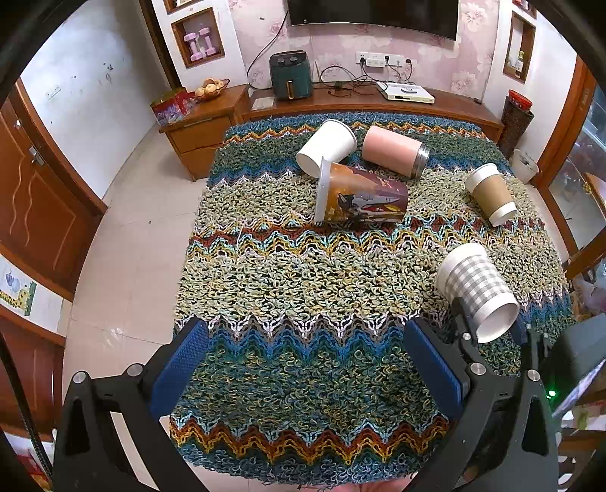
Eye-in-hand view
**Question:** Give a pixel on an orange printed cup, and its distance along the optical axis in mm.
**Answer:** (360, 197), 259 mm

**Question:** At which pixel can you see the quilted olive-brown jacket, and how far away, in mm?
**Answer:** Not in this picture.

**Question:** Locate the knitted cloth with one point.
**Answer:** (303, 303)

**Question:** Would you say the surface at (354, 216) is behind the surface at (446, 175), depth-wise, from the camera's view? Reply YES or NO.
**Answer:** NO.

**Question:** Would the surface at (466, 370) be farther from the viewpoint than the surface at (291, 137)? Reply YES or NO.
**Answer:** NO.

